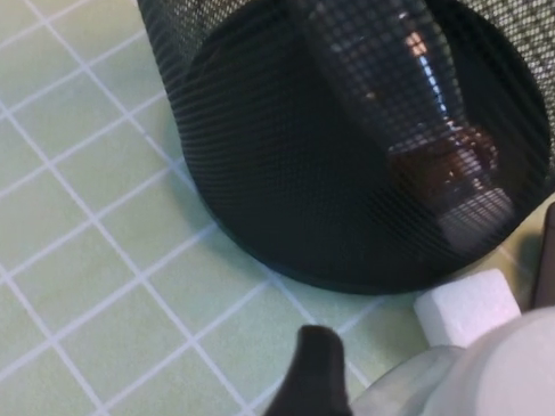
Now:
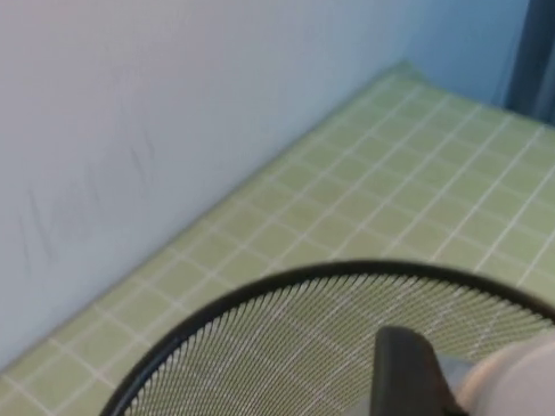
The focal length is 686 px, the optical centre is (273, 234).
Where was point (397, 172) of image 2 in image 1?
out of view
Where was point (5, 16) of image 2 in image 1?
out of view
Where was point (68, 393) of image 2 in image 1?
out of view
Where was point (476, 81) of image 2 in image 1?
out of view
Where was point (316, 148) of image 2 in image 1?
out of view
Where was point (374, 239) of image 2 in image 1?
out of view
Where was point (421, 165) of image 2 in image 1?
out of view
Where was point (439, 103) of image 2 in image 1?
out of view
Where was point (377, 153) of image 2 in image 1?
out of view
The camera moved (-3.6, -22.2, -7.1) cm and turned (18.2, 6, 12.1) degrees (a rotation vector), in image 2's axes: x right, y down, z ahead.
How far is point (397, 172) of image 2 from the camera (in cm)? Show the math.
Same point in image 1: out of view, so can't triangulate
Depth: about 76.3 cm
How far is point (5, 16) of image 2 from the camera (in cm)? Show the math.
Same point in image 1: out of view, so can't triangulate
Depth: about 43.5 cm
